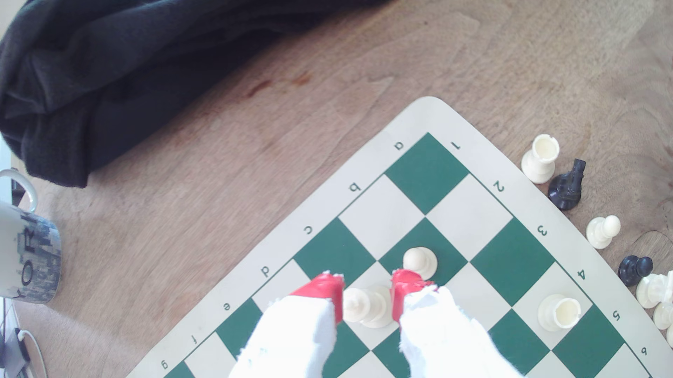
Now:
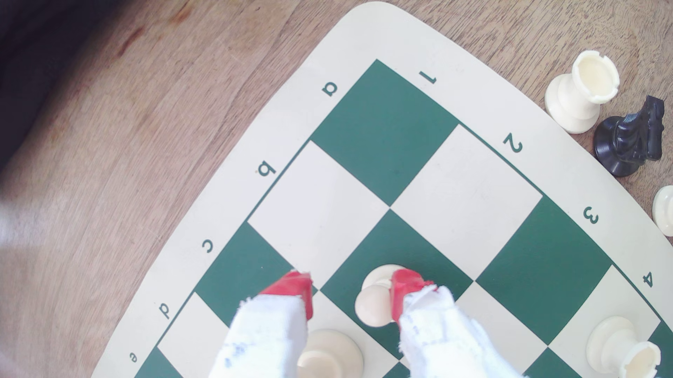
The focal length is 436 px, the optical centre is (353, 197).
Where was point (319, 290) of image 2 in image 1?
[377, 261]
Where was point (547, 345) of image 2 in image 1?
[511, 307]
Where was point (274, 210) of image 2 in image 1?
[356, 211]
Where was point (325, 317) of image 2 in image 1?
[379, 277]
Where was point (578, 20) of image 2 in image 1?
[552, 115]
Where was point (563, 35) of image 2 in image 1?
[540, 125]
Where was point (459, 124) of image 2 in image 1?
[469, 173]
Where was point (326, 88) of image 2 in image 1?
[396, 145]
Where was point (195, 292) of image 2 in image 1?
[293, 259]
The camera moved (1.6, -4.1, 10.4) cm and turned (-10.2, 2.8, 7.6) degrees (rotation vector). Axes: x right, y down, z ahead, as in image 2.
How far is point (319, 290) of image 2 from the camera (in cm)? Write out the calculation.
Match in image 1: (377, 261)
Lens distortion: small
With the camera's turn undone = (377, 261) rotated by (10.2, -2.8, -7.6) degrees = (359, 181)
Shift in y = 181 − 290 = -109 px
Pixels from centre = 181 − 197 = -16 px
Depth = (focal length × move down − pixels from centre × move ahead) ÷ shift = (436 × (-4.1) − (-16) × 10.4) ÷ (-109) = (-1787.6 − (-166.4)) ÷ (-109) = -1621.2 ÷ (-109) = 14.9 cm
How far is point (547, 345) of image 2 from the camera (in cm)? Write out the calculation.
Match in image 1: (511, 307)
Lens distortion: too large to triangulate
Estimated depth ≈ 12.8 cm
